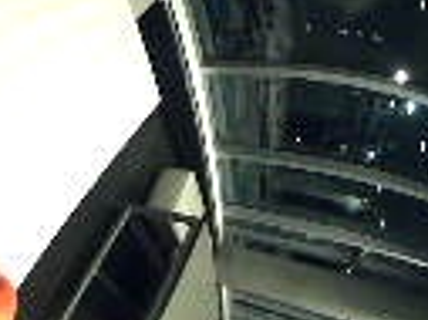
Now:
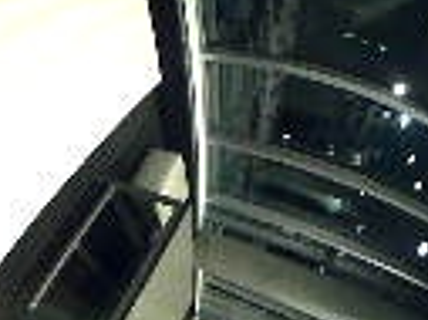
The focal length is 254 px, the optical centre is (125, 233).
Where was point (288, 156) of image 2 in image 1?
[300, 160]
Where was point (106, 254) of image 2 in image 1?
[128, 278]
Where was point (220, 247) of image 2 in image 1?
[243, 260]
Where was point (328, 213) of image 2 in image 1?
[348, 213]
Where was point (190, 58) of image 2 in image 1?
[190, 75]
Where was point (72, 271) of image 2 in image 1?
[95, 297]
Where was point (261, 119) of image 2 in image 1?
[268, 127]
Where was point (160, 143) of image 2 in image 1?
[170, 162]
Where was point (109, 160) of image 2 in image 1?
[119, 183]
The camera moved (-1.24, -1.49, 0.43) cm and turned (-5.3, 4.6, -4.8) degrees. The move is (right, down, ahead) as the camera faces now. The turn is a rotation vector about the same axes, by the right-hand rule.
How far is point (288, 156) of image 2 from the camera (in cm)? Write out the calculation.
In image 1: (300, 160)
Lens distortion: too large to triangulate
Depth by eye ~ 213.1 cm
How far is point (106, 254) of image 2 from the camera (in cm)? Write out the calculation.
In image 1: (128, 278)
Lens distortion: small
Corrected for the turn = (128, 278) rotated by (5.3, -4.6, 4.8) degrees = (105, 253)
Shift in x = 105 - 106 = -1 px, too small to triangulate
Depth by eye ~ 198.8 cm
